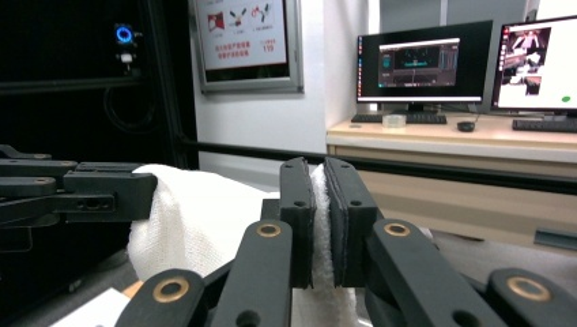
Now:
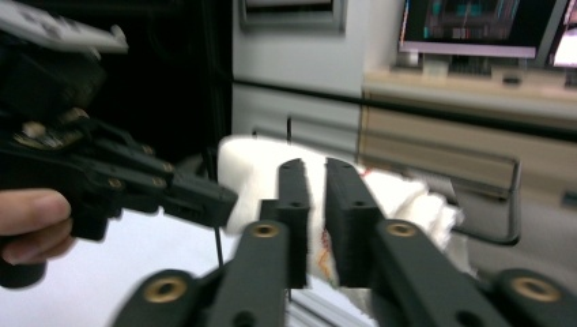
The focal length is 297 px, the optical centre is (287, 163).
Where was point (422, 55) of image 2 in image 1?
[380, 105]
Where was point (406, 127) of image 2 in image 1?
[374, 177]
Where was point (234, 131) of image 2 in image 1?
hidden
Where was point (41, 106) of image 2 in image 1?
moved
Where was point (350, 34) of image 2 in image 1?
[309, 92]
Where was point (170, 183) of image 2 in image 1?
moved
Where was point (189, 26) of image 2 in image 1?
[148, 94]
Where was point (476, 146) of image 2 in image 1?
[445, 191]
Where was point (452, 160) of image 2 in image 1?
[424, 206]
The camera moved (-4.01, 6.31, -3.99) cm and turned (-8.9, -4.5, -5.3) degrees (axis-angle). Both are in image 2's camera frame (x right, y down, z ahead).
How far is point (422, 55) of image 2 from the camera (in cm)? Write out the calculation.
Same point in image 1: (380, 105)
Lens distortion: small
With the camera's turn undone = (380, 105) rotated by (8.9, 4.5, 5.3) degrees = (419, 64)
Shift in y = 64 - 55 = 9 px, too small to triangulate
Estimated depth ≈ 159.9 cm
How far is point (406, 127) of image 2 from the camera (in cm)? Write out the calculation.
Same point in image 1: (374, 177)
Lens distortion: small
With the camera's turn undone = (374, 177) rotated by (8.9, 4.5, 5.3) degrees = (401, 140)
Shift in y = 140 - 127 = 13 px
Pixels from centre = 140 - 163 = -23 px
Depth = (focal length * move down - pixels from centre * move ahead) / shift = (297 * 6.31 - (-23) * (-3.99)) / 13 = (1874.07 - 91.77) / 13 = 1782.3 / 13 = 137.1 cm
